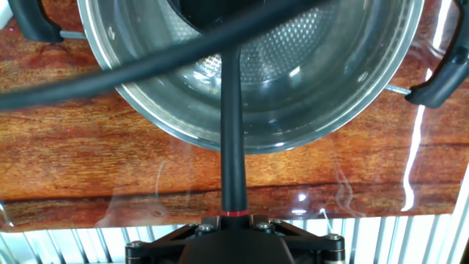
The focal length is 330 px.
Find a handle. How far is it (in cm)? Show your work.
Location: (39, 29)
Edges: (20, 28), (46, 15)
Apparent size = √((46 - 20)² + (28 - 15)²) = 29 px
True size ≈ 2.4 cm
Distance = focal length · true size / apparent size = 330 · 2.4 / 29 = 27.3 cm
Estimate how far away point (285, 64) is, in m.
0.38
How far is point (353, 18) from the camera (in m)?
0.34
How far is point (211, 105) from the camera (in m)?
0.38
